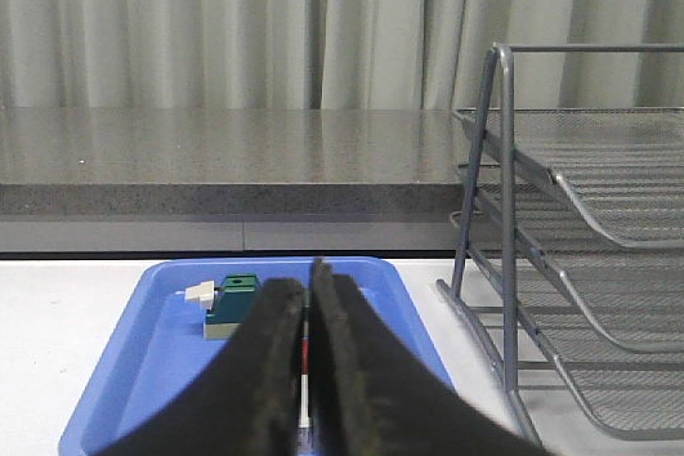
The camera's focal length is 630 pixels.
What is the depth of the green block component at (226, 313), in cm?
55.3
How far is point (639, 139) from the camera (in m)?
0.676
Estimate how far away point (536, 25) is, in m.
1.249
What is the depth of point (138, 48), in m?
1.256
